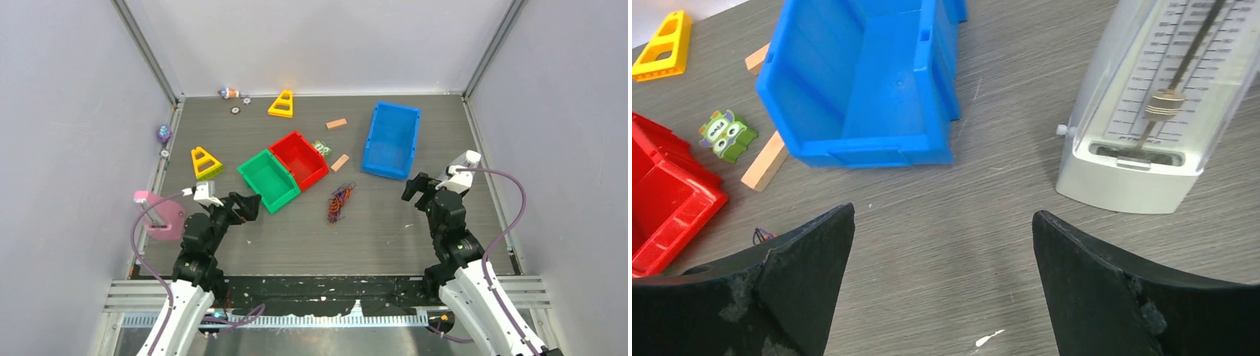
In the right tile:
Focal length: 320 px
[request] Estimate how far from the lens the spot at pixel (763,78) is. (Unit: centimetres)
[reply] about 26.5 centimeters
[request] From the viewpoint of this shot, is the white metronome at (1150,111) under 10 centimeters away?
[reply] nope
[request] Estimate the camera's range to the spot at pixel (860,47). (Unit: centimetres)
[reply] about 40.5 centimeters
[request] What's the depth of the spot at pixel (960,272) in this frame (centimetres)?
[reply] about 28.0 centimeters
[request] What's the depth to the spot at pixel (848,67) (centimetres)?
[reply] about 38.0 centimeters
